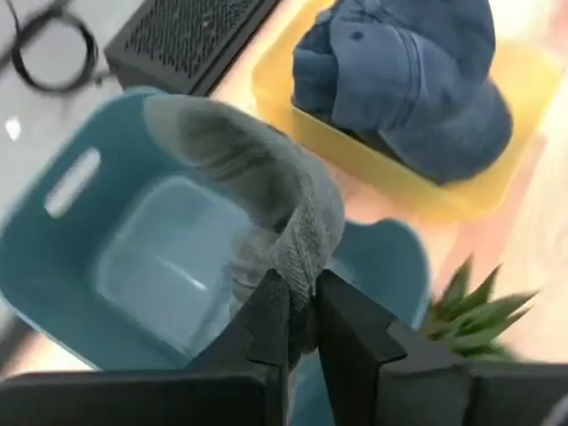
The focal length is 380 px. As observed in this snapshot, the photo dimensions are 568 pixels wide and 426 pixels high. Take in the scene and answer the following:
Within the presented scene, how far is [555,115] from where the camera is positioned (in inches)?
17.82

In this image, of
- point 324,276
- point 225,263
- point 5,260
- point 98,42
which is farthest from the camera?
point 98,42

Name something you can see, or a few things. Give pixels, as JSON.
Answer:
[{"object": "floppy grey-green fabric hat", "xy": [258, 178]}]

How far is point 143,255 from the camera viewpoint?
0.366m

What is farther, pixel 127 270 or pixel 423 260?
pixel 127 270

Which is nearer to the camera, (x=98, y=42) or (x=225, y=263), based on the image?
(x=225, y=263)

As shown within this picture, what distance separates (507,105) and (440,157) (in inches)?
4.14

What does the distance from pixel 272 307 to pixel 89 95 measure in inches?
61.11

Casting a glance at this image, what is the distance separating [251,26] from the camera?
44.6 cm

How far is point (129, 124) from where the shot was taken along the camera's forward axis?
0.309m

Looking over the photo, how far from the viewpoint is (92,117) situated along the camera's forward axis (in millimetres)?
281

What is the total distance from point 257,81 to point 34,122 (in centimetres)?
130.5

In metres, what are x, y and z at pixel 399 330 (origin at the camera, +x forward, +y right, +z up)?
(0.069, 0.020, -0.021)

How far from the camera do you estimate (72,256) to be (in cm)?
32.3

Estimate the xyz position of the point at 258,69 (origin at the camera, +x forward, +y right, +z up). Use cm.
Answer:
(38.3, -2.6, 14.4)

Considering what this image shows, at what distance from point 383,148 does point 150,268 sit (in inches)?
9.61

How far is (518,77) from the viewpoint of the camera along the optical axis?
0.407 meters

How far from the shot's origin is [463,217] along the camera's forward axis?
1.258 feet
